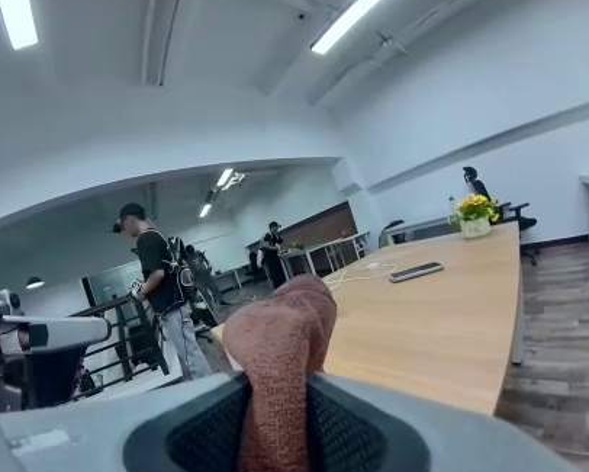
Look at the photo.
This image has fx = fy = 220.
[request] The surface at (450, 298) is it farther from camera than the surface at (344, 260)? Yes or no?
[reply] no
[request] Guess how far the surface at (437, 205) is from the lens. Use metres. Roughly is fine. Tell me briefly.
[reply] The surface at (437, 205) sits 2.9 m from the camera.
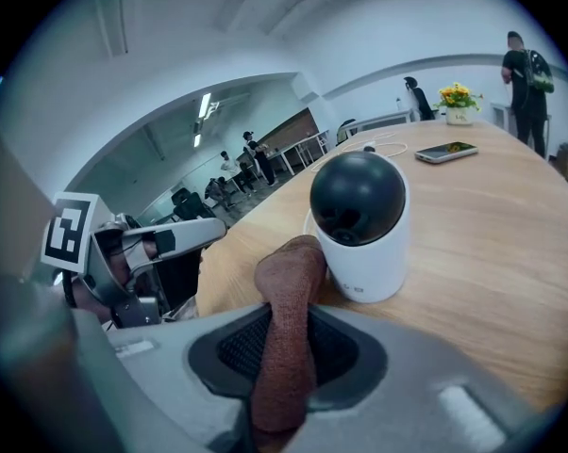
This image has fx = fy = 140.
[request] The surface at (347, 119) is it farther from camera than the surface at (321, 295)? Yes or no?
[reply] yes
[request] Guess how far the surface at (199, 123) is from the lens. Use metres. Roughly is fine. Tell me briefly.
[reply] The surface at (199, 123) sits 3.4 m from the camera.
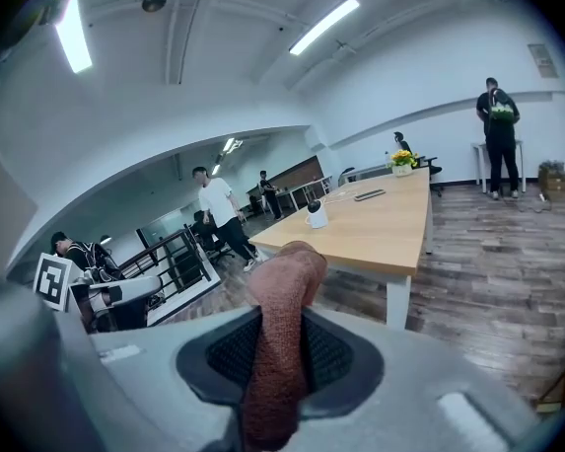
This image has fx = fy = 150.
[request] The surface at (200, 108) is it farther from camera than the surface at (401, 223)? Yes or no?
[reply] yes
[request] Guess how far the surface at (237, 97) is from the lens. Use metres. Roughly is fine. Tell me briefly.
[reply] The surface at (237, 97) sits 2.3 m from the camera.
